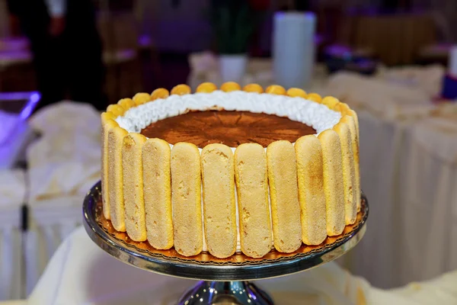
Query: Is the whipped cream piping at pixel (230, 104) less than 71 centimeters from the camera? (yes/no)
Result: no
